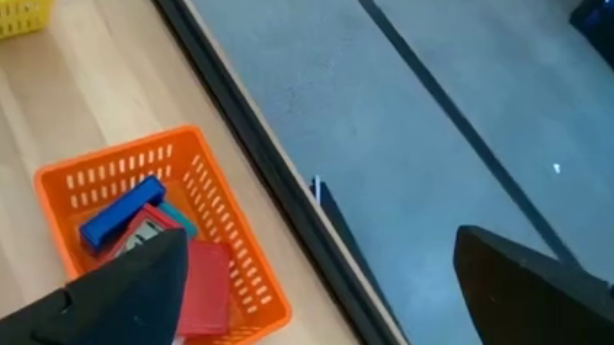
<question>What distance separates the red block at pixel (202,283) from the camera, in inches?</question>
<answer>12.3 in.</answer>
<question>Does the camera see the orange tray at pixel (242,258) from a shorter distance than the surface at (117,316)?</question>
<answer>No.</answer>
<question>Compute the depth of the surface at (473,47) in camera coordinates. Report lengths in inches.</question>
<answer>80.6 in.</answer>
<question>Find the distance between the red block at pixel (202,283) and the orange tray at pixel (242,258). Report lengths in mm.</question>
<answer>32 mm.</answer>
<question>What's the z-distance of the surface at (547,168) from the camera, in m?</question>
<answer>1.879 m.</answer>
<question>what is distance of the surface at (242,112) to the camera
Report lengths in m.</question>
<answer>0.411 m.</answer>
